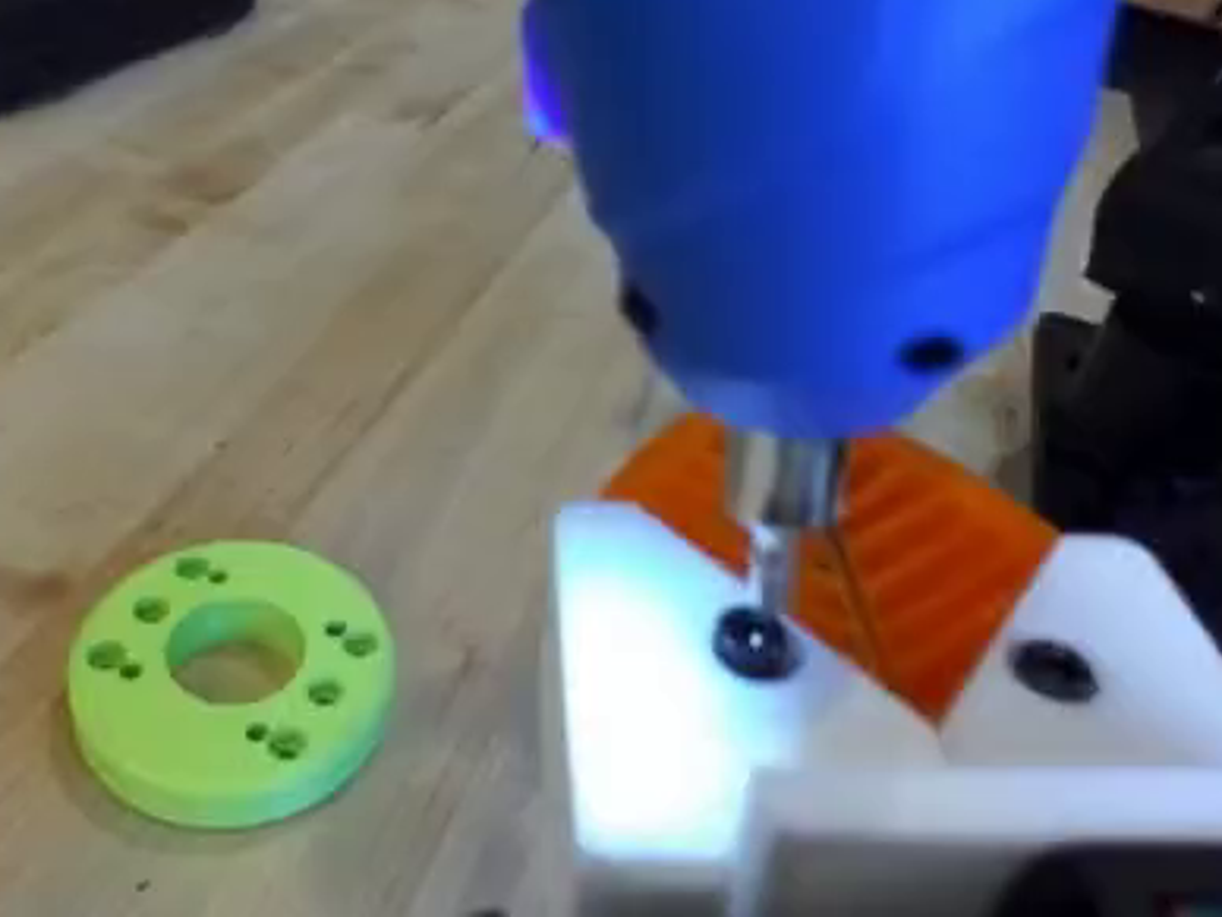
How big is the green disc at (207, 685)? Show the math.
True span ≈ 8.6 cm
Edges: (67, 685), (392, 685)
Span in pixels = 392 - 67 = 325 px
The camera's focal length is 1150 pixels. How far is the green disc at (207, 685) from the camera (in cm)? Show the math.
Depth = focal length * true span / span in pixels = 1150 * 8.6 / 325 = 30.4 cm
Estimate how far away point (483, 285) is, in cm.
52.8
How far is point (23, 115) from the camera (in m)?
0.603
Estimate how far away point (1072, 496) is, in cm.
44.0
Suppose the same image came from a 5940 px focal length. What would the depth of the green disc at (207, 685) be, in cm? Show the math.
Depth = focal length * true span / span in pixels = 5940 * 8.6 / 325 = 157.2 cm
